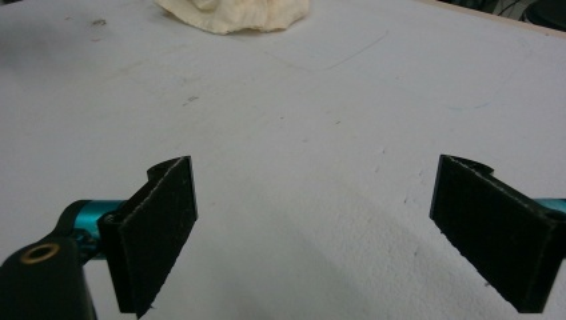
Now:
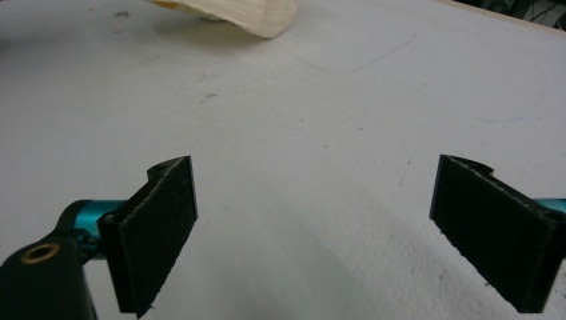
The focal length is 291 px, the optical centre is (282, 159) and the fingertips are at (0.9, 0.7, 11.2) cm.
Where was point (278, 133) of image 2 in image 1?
[260, 131]
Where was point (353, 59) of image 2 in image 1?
[329, 57]
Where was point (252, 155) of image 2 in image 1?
[236, 153]
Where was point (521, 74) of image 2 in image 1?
[486, 64]
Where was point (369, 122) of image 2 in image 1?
[346, 115]
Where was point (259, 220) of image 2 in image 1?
[246, 214]
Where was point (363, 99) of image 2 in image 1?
[340, 94]
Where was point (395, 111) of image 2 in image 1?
[371, 104]
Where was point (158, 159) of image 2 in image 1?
[151, 160]
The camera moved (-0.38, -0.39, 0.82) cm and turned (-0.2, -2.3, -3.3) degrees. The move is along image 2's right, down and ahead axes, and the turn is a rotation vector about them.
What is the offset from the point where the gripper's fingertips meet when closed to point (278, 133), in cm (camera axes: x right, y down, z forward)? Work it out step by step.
Same point in image 1: (260, 131)
Lens distortion: small
Corrected for the turn = (260, 131) rotated by (0.2, 2.3, 3.3) degrees = (273, 129)
Disparity in x = 273 - 278 = -5 px, too small to triangulate
Estimated depth: about 21.1 cm
Right of the camera = (x - centre x) * depth / focal length = (278 - 282) * 21.1 / 291 = -0.3 cm
Down from the camera = (y - centre y) * depth / focal length = (133 - 159) * 21.1 / 291 = -1.9 cm
From the fingertips = (right, down, depth) - fingertips = (-0.3, -1.9, 21.1) - (0.9, 0.7, 11.2) = (-1.2, -2.6, 9.9) cm
Would closing now pinch that exact spot? no
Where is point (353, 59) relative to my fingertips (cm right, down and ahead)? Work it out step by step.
Same point in image 1: (329, 57)
Lens distortion: small
Corrected for the turn = (329, 57) rotated by (0.2, 2.3, 3.3) degrees = (347, 58)
Disparity in x = 347 - 353 = -6 px, too small to triangulate
Estimated depth: about 28.4 cm
Right of the camera = (x - centre x) * depth / focal length = (353 - 282) * 28.4 / 291 = 6.9 cm
Down from the camera = (y - centre y) * depth / focal length = (59 - 159) * 28.4 / 291 = -9.8 cm
From the fingertips = (right, down, depth) - fingertips = (6.9, -9.8, 28.4) - (0.9, 0.7, 11.2) = (6.0, -10.5, 17.2) cm
Would closing now pinch that exact spot? no
